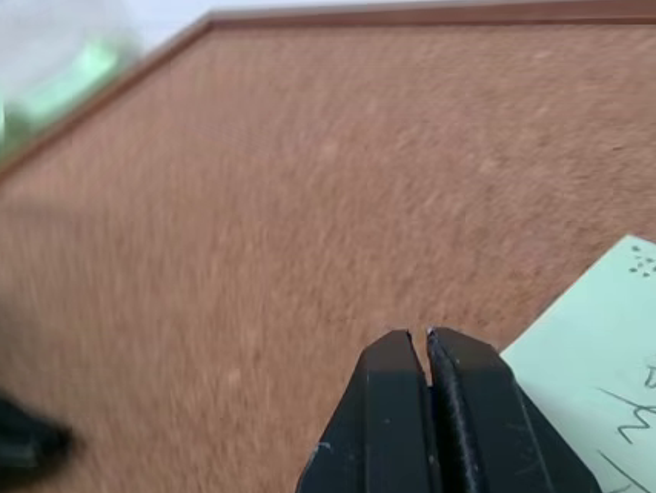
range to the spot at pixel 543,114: 16.9 centimeters
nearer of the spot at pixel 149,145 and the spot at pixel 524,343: the spot at pixel 524,343
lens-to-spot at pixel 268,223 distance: 17.1 centimeters
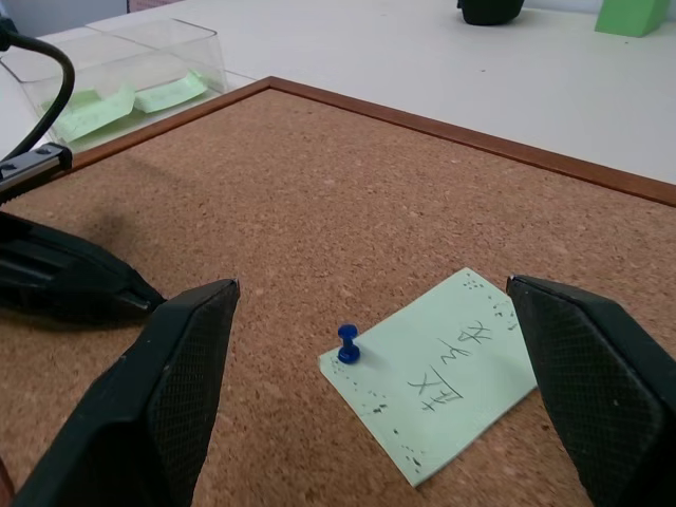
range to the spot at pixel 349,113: 30.2 centimeters
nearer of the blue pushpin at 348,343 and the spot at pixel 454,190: the blue pushpin at 348,343
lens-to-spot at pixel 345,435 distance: 12.4 centimeters
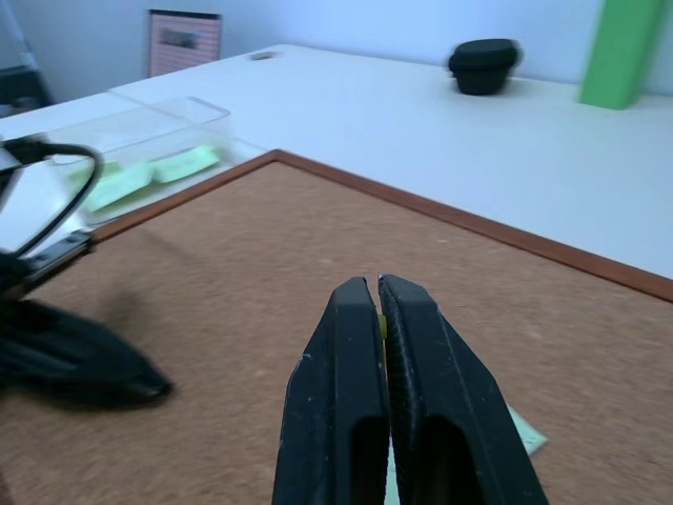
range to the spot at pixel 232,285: 23.9 centimeters
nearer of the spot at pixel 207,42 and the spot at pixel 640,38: the spot at pixel 640,38
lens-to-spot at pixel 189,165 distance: 38.4 centimeters
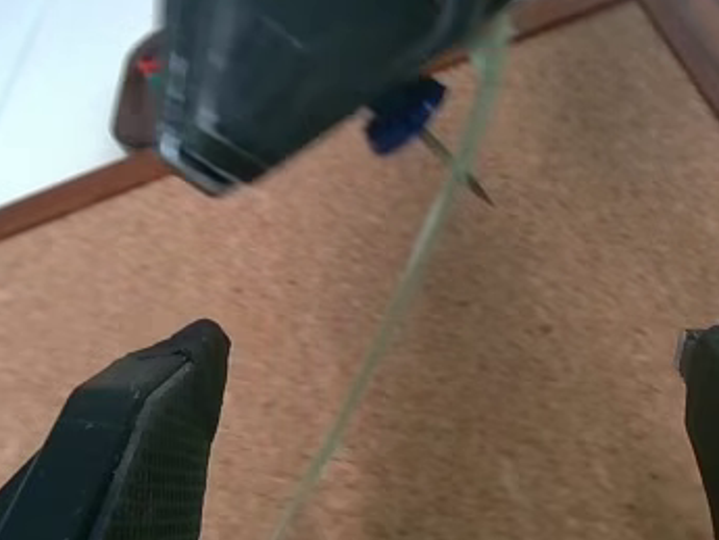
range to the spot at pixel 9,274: 27.1 centimeters
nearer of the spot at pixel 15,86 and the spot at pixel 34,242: the spot at pixel 34,242
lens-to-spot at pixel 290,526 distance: 16.7 centimeters
